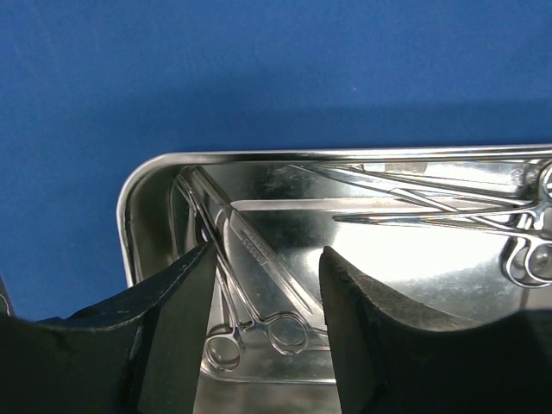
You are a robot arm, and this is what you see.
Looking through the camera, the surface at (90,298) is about 0.208 m away.
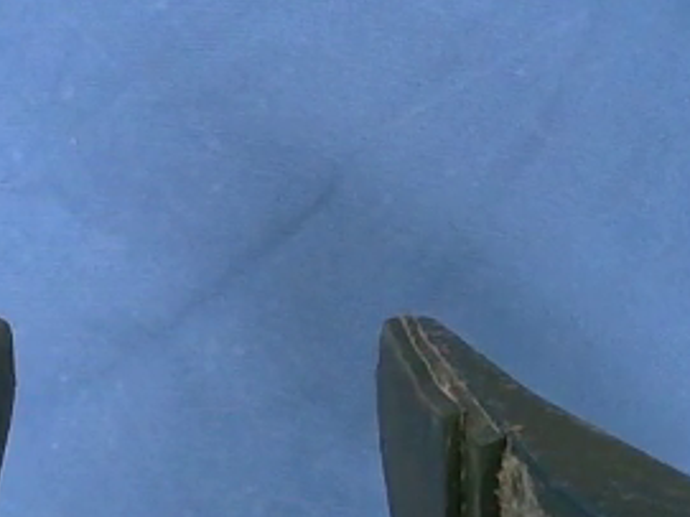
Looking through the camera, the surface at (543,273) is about 0.237 m away.
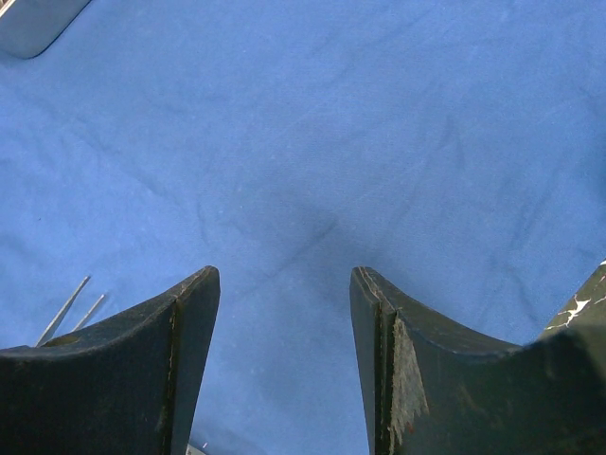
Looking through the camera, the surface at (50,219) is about 0.282 m away.
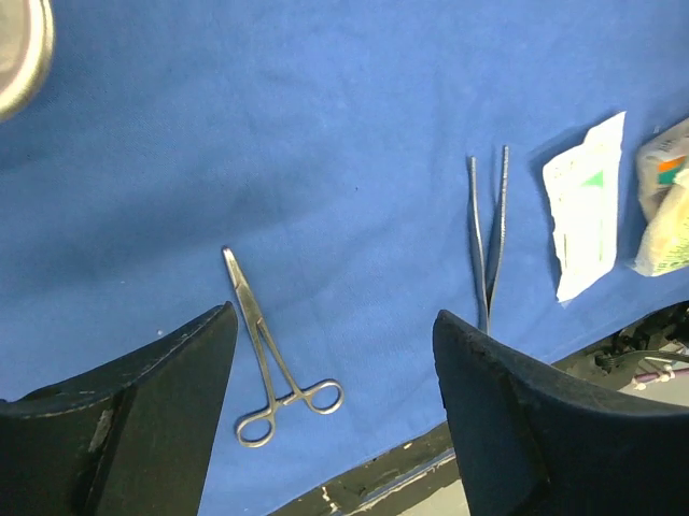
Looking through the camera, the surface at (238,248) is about 0.191 m away.
